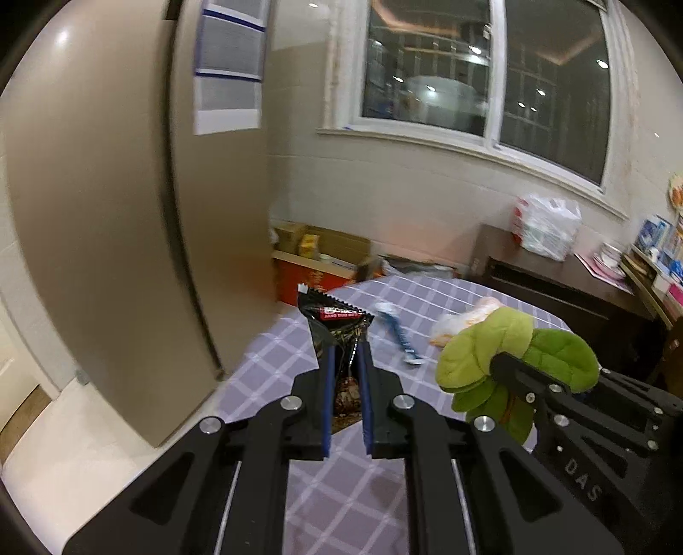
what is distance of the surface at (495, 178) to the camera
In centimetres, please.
approx. 92.2 cm
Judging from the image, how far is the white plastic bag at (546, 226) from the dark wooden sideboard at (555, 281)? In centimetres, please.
approx. 23.9 cm
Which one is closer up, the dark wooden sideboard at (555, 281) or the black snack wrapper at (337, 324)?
the black snack wrapper
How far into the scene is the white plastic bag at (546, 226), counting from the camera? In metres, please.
approx. 0.739 m
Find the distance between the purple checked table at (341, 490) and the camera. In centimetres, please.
approx. 16.4 cm
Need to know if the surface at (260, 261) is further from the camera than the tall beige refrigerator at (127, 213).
yes
